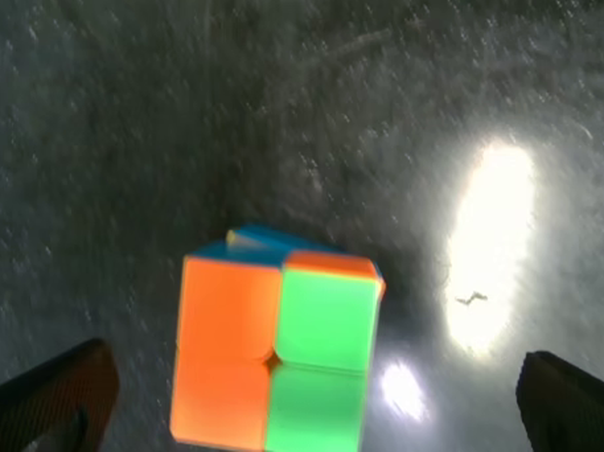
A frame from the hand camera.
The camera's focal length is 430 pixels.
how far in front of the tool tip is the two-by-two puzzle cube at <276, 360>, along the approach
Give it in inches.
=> 0.3 inches ahead.
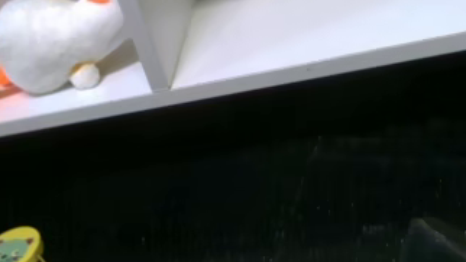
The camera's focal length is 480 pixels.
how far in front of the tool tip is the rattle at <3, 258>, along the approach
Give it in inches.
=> 6.1 inches ahead.
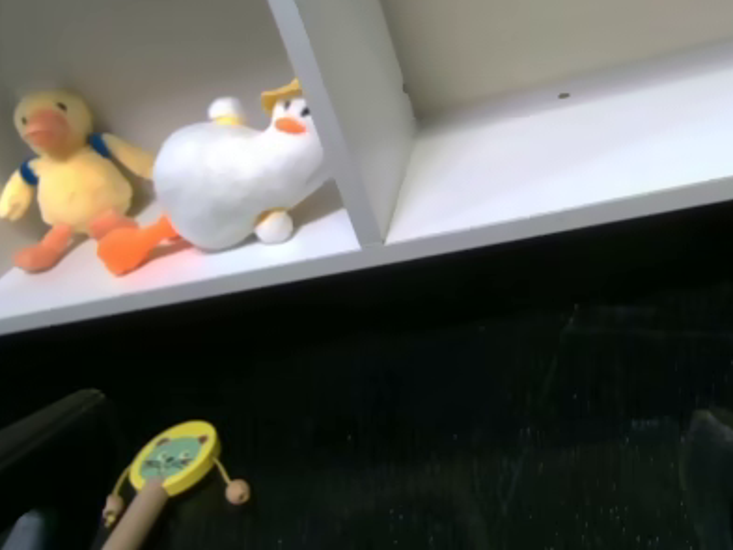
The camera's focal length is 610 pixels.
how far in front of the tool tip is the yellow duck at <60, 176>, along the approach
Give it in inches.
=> 12.9 inches ahead.
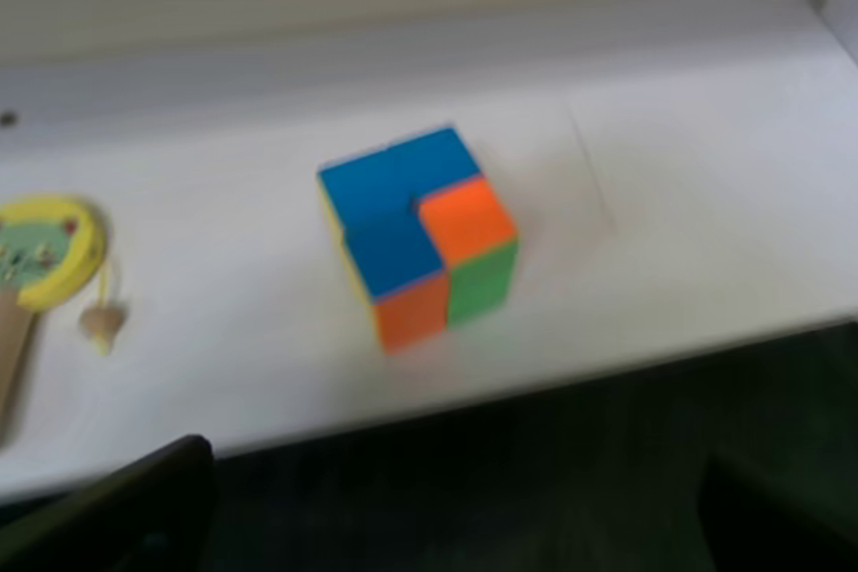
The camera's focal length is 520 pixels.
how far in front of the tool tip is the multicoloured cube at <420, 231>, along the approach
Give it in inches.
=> 3.3 inches ahead.
